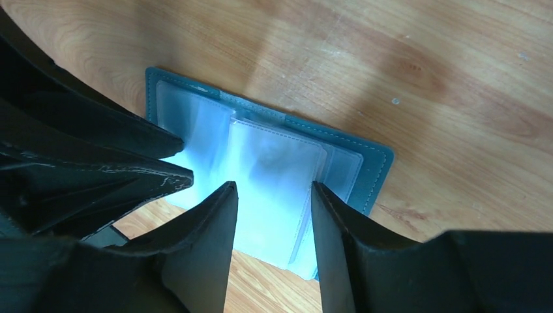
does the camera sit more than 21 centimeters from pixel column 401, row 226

no

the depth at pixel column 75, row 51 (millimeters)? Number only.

211

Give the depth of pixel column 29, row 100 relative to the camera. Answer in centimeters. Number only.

12

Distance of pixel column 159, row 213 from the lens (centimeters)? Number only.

25

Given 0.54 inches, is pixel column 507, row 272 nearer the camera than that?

no

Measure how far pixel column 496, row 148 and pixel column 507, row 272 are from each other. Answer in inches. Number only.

4

